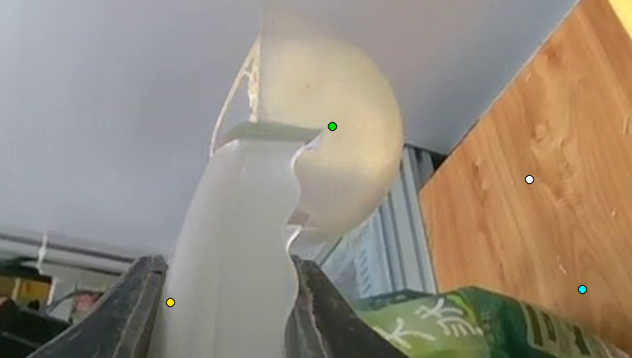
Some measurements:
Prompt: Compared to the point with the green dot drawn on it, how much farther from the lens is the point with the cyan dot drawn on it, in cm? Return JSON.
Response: {"value_cm": 35.8}

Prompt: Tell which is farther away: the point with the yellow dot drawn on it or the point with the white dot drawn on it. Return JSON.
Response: {"value": "point with the white dot drawn on it"}

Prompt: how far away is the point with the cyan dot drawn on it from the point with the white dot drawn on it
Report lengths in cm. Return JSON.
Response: {"value_cm": 10.8}

